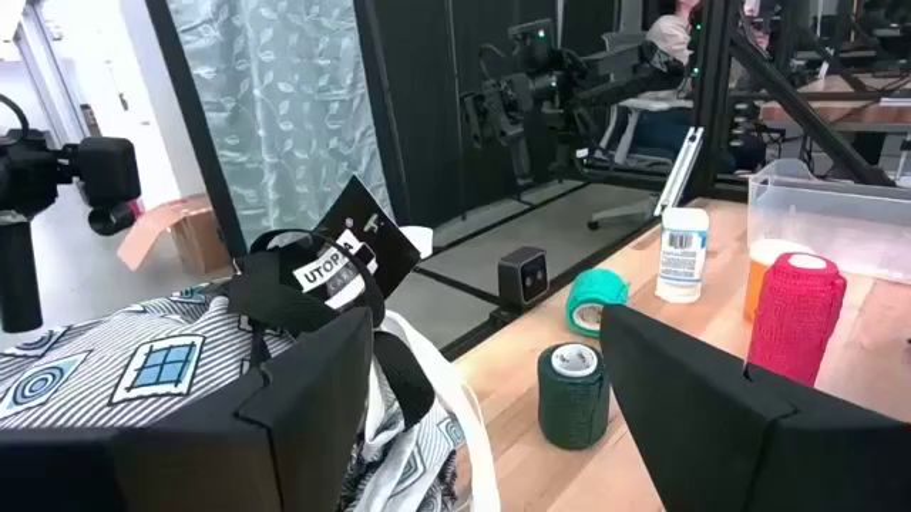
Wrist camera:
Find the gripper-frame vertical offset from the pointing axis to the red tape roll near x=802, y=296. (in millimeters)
61 mm down
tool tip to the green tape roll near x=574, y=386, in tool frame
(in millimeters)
62 mm right; 116 mm down; 136 mm forward
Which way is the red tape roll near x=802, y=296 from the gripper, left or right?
right
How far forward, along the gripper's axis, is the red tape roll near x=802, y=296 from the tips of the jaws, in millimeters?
145 mm
